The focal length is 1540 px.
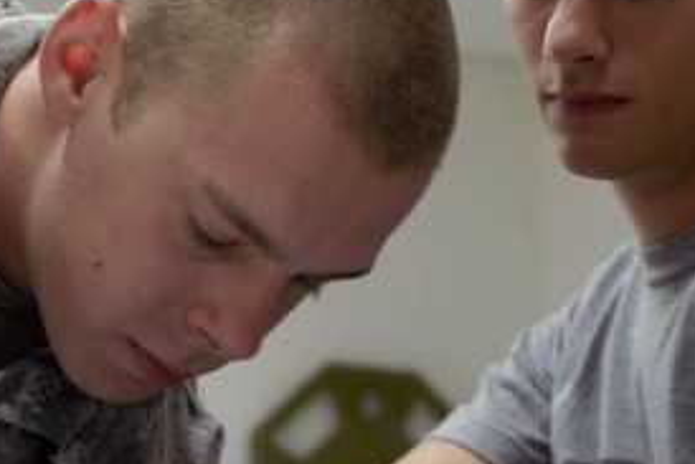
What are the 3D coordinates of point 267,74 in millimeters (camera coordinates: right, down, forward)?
(-56, -109, 1071)

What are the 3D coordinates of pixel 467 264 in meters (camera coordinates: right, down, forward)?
(0.32, 0.09, 4.04)

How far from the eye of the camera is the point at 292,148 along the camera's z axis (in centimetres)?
105

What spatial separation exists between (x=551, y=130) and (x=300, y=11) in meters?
0.52

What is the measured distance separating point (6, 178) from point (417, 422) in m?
2.71

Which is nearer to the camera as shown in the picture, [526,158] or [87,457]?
[87,457]

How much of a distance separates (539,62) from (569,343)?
0.35m

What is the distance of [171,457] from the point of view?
1339 millimetres

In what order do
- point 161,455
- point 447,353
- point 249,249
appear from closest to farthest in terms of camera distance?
point 249,249
point 161,455
point 447,353

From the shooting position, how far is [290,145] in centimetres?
105

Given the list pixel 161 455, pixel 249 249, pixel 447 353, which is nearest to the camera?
pixel 249 249

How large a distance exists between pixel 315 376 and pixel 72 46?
2657mm

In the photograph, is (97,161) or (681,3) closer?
(97,161)

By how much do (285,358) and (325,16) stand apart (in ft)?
8.92

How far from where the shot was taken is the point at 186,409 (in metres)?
1.41

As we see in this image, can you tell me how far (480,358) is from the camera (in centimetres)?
397

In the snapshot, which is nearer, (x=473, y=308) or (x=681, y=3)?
(x=681, y=3)

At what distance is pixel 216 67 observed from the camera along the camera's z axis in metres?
1.09

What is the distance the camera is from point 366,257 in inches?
44.0

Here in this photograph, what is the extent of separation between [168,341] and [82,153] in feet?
0.50

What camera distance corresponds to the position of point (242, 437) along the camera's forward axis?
3656 millimetres

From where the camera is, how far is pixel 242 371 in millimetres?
3714

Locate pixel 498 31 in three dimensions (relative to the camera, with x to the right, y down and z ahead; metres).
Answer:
(0.40, -0.53, 4.06)
